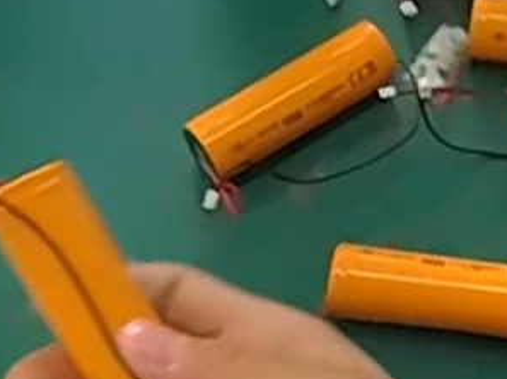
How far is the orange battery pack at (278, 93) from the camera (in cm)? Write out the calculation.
Endpoints: (196, 158), (390, 46)
Real span ≈ 7.4 cm
Span in the image = √((390 − 196)² + (158 − 46)²) = 224 px
Focal length ≈ 1090 px
Distance from the camera = focal length × real span / span in the image = 1090 × 7.4 / 224 = 36.0 cm
